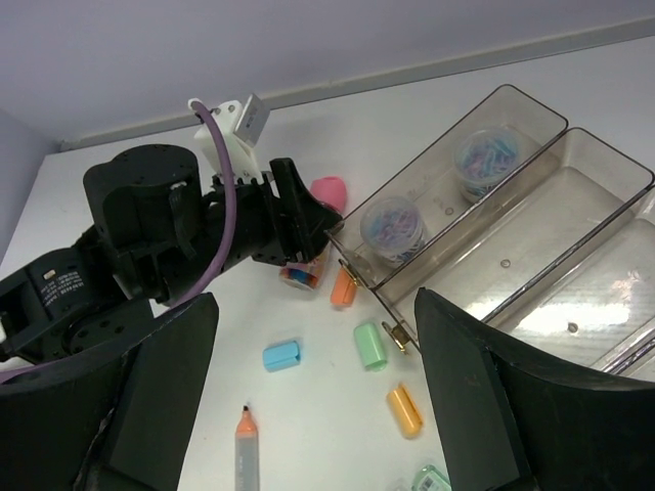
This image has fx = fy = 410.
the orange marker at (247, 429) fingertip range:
321 millimetres
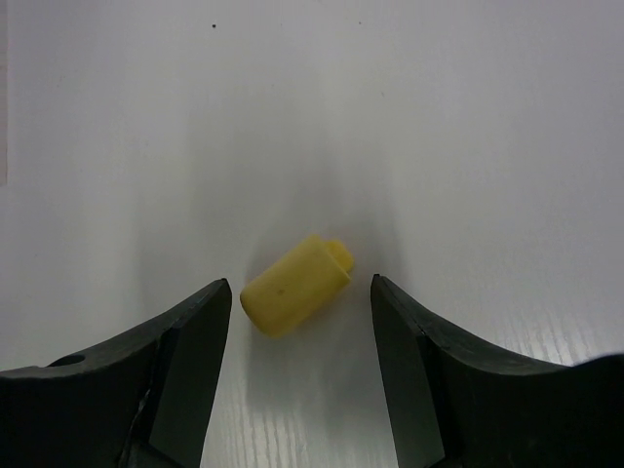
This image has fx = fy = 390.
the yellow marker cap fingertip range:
12 millimetres
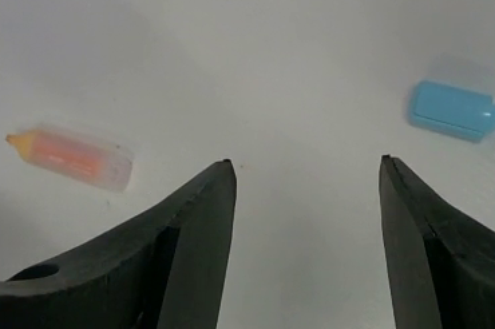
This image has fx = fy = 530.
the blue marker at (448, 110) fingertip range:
130 millimetres
